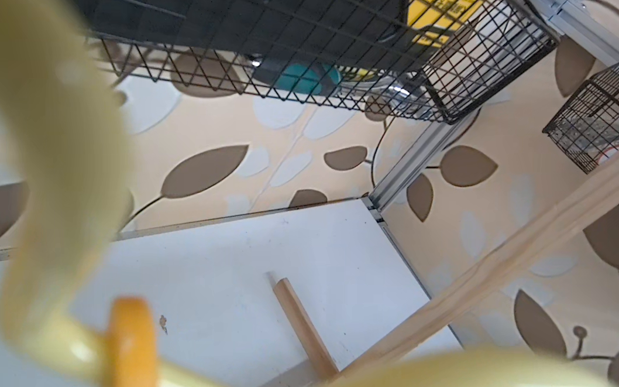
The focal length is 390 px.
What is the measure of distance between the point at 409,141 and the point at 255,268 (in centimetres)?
37.4

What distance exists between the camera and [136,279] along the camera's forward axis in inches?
16.95

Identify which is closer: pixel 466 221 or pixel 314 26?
pixel 314 26

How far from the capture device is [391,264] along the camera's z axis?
68.7cm

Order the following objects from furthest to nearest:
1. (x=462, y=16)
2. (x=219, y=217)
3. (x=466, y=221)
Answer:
(x=466, y=221)
(x=219, y=217)
(x=462, y=16)

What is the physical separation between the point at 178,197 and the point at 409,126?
1.328ft

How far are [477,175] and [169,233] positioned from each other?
1.717 ft

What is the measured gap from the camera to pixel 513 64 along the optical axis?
28.6 centimetres

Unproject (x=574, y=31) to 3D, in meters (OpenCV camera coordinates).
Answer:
(0.369, -0.213, 0.567)

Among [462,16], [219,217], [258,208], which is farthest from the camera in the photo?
[258,208]

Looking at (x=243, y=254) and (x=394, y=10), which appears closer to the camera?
(x=394, y=10)

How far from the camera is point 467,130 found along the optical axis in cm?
71.1

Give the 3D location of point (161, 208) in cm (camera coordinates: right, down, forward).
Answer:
(-18.6, 1.8, 47.9)

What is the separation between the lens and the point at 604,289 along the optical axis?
23.29 inches

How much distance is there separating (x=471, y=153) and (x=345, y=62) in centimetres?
58.8

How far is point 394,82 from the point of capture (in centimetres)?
21.7

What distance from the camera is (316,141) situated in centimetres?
56.1

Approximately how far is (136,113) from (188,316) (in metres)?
0.216

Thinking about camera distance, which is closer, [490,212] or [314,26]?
[314,26]

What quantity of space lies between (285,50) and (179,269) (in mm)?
369

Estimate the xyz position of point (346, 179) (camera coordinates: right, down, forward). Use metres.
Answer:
(0.064, -0.024, 0.704)

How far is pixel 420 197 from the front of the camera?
781 millimetres

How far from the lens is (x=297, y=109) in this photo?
0.482 meters
